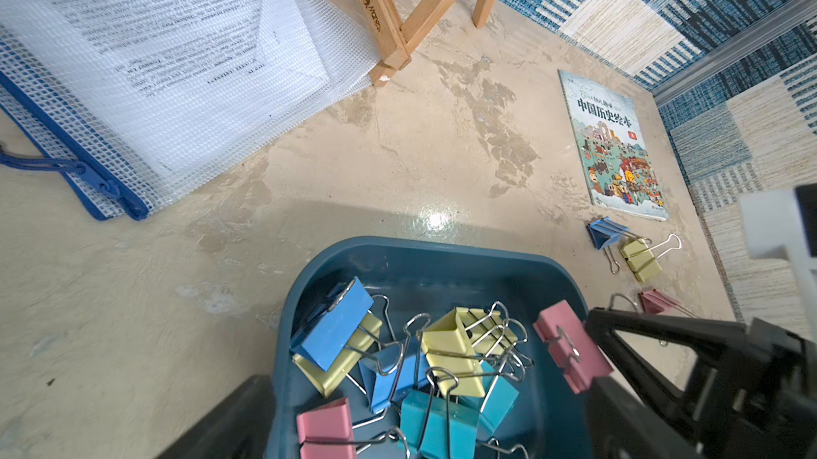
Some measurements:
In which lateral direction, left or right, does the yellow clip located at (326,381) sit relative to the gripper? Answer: left
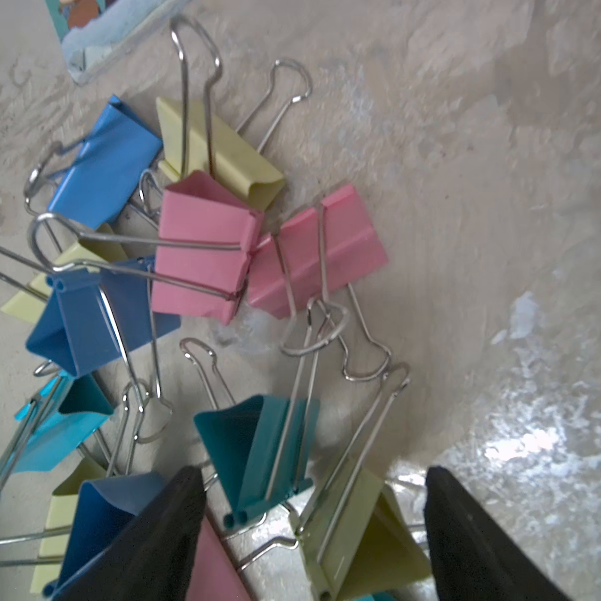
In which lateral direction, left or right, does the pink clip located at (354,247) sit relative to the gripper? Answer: right
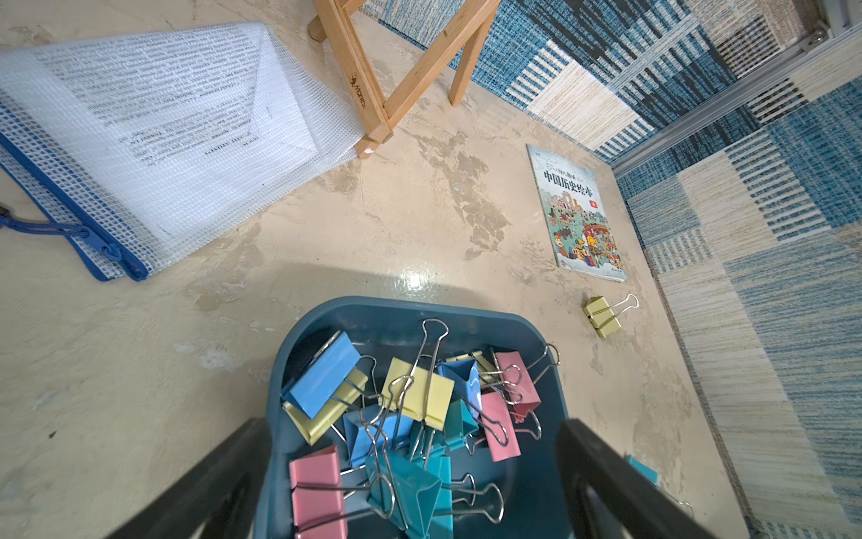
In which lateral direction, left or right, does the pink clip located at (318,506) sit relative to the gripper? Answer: left
